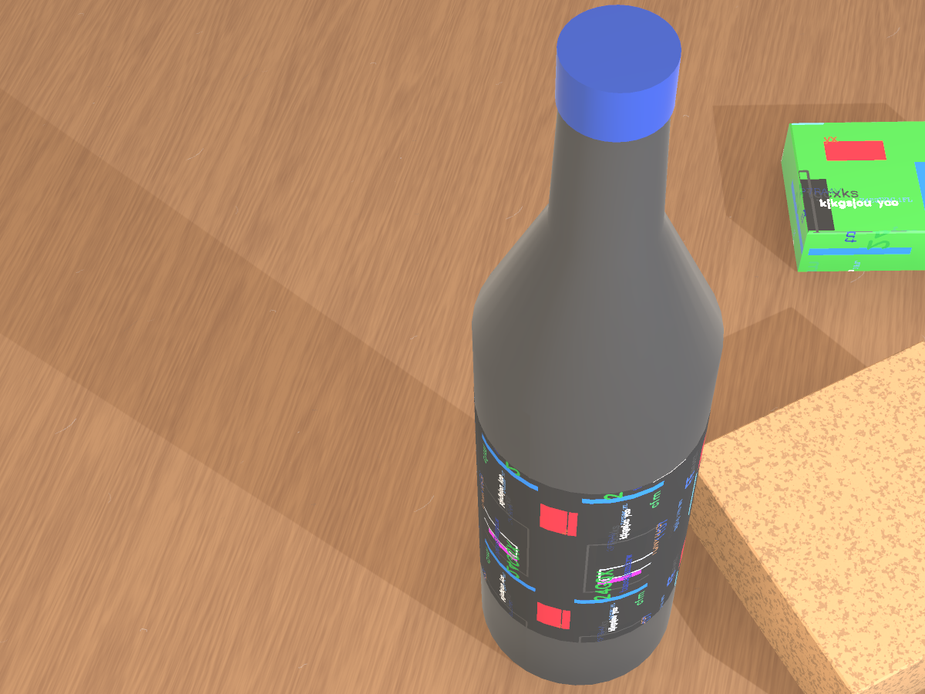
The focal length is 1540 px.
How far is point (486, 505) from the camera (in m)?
0.526
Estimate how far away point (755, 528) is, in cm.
58.7
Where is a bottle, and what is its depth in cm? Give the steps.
Location: (593, 373)
Edge pixels: (472, 349), (722, 340)
Size in the image = √((722 - 472)² + (349 - 340)²) = 250 px
True size ≈ 7.4 cm
Depth = focal length × true size / size in the image = 1540 × 7.4 / 250 = 45.6 cm
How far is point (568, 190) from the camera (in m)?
0.400
